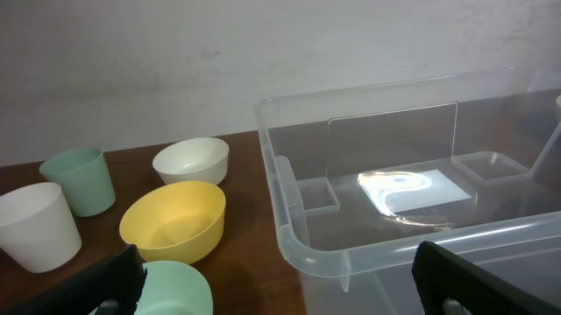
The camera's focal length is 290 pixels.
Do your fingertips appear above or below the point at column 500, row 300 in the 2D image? In the 2D image, the fingertips are above the point at column 500, row 300.
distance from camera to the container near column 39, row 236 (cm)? Along the camera's viewing axis, the container near column 39, row 236 is 30.3 cm out.
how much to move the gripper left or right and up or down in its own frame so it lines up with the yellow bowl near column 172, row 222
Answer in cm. The in-plane displacement from the gripper axis to the yellow bowl near column 172, row 222 amounts to 14.4 cm left and 16.8 cm down.
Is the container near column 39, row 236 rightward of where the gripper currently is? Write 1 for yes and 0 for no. 0
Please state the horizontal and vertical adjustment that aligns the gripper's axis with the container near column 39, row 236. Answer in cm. To line the gripper up with the container near column 39, row 236 in its own frame, it should move 26.0 cm left and 13.7 cm down.
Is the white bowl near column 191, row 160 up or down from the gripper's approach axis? To aim directly at the white bowl near column 191, row 160, the end effector must shift, in its own frame, down.
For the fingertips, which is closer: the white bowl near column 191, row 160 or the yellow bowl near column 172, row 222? Of the white bowl near column 191, row 160 and the yellow bowl near column 172, row 222, the one closer to the gripper's fingertips is the yellow bowl.
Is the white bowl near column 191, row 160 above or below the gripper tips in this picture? In the picture, the white bowl near column 191, row 160 is above the gripper tips.
